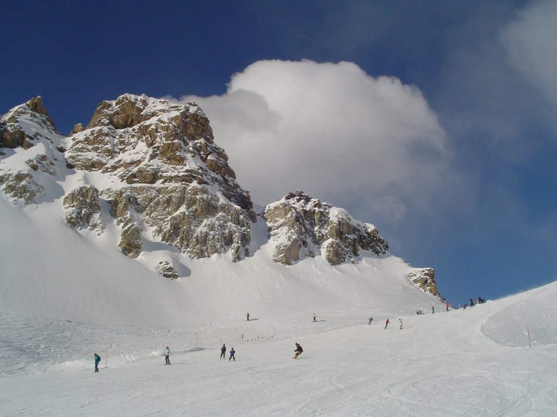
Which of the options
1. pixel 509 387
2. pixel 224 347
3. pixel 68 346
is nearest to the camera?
pixel 509 387

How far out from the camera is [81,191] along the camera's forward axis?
255 ft

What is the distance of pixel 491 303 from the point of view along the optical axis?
3891 cm

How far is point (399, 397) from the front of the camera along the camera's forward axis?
14.6 meters

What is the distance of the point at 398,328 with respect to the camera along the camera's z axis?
38.2 metres

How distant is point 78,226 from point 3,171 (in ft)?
55.3

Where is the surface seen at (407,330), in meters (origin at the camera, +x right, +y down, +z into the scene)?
(11.21, 10.60, 35.78)

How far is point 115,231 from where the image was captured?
253 ft

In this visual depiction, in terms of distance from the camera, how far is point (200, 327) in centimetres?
5131

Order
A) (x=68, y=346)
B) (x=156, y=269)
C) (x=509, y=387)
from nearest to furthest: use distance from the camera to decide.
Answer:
1. (x=509, y=387)
2. (x=68, y=346)
3. (x=156, y=269)

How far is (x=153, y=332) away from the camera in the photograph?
46.8 meters

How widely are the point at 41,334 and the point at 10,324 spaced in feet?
10.9

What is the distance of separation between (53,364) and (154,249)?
47.1 metres

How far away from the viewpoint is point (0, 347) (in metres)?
32.2

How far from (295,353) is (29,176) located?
2685 inches

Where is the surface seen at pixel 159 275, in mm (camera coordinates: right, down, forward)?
(-20286, 11373, 70375)

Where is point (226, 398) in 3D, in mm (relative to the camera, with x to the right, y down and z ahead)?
(-1968, 7129, 15461)

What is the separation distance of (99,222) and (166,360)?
182 ft

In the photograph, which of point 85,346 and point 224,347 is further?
point 85,346

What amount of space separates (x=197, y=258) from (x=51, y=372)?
52.0 metres

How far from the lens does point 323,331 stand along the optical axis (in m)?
47.1

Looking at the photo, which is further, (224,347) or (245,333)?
(245,333)

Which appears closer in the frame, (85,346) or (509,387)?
(509,387)
